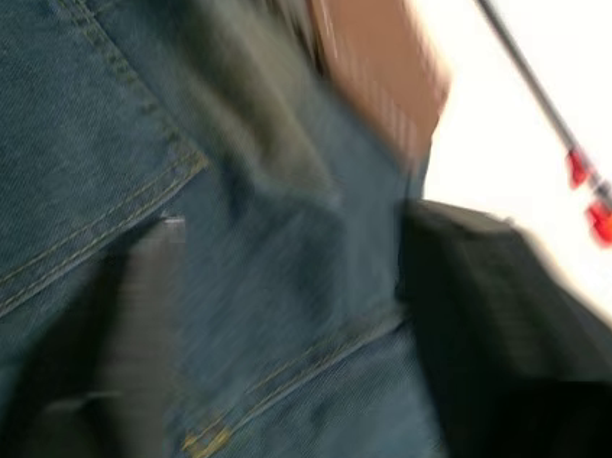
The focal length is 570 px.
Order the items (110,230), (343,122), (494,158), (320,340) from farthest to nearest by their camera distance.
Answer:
(494,158), (343,122), (320,340), (110,230)

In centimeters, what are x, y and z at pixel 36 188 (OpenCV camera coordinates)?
(-9.1, -1.4, 18.5)

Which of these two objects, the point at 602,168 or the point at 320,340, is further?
the point at 602,168

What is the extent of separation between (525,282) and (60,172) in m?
0.166

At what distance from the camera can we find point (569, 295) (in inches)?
2.82

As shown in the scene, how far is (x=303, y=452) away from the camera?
220 mm

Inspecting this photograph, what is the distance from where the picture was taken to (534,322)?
69 millimetres

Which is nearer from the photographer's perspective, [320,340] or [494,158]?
[320,340]

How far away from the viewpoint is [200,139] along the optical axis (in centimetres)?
23.9

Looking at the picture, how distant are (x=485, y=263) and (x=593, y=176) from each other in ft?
2.016

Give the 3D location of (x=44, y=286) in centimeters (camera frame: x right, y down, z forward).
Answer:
(-8.5, 1.9, 17.8)

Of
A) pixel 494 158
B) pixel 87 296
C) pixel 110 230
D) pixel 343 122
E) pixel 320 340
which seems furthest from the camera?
pixel 494 158

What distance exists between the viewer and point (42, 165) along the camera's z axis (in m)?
0.188

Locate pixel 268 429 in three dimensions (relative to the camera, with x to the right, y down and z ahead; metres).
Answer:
(-0.015, 0.077, 0.217)

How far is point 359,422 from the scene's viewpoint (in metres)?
0.241

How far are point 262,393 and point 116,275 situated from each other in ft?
0.511

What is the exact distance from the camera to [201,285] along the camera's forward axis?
225mm

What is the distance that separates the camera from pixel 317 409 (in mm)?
233

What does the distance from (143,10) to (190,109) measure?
0.144 feet

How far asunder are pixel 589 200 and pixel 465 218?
609 mm

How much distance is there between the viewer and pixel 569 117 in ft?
2.015

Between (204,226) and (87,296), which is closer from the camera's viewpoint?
(87,296)

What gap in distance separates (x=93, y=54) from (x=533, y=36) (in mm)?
518
